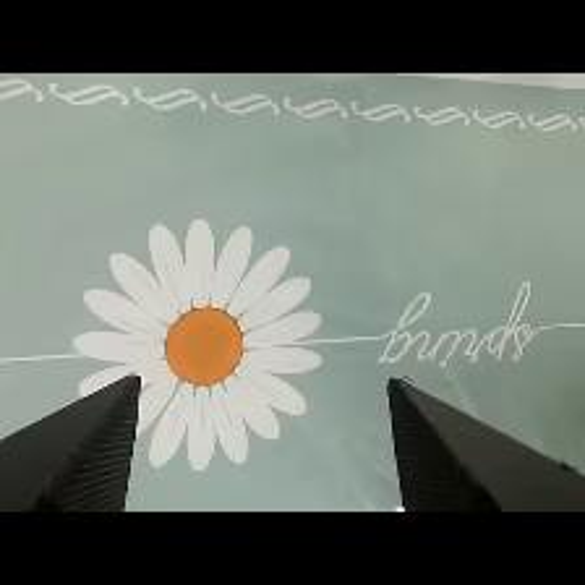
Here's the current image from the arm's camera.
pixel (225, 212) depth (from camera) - 29.3 cm
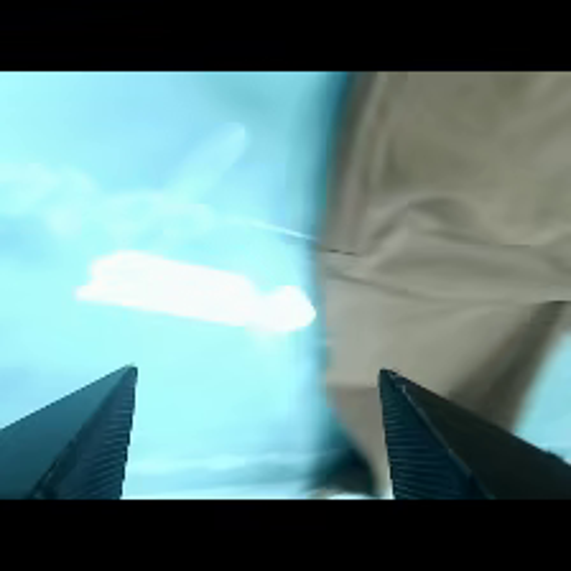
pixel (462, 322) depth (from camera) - 31.1 cm
